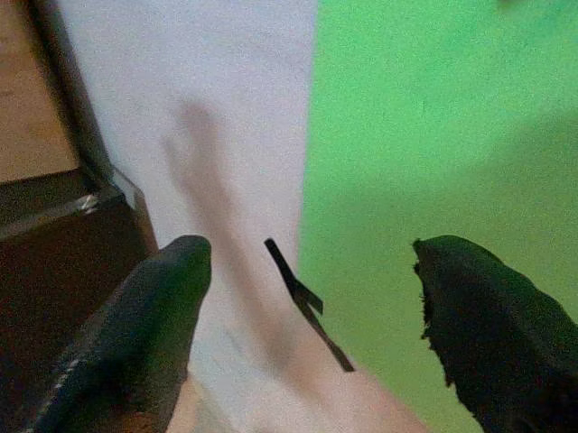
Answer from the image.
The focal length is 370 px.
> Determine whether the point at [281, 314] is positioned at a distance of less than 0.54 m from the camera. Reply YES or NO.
YES.
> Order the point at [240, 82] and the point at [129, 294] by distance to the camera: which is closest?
The point at [129, 294].
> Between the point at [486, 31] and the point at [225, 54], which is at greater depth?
The point at [225, 54].
